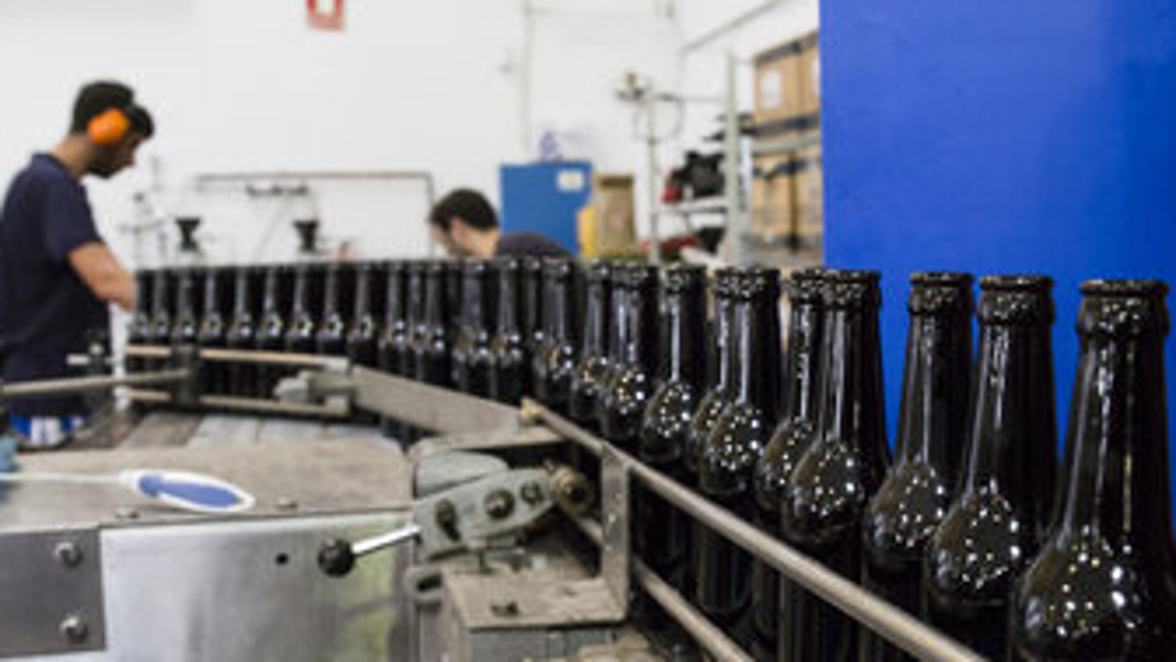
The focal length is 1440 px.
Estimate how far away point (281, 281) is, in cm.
247.6
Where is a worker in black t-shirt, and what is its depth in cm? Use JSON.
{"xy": [61, 253], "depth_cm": 315.7}
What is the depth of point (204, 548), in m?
1.240
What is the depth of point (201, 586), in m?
1.244
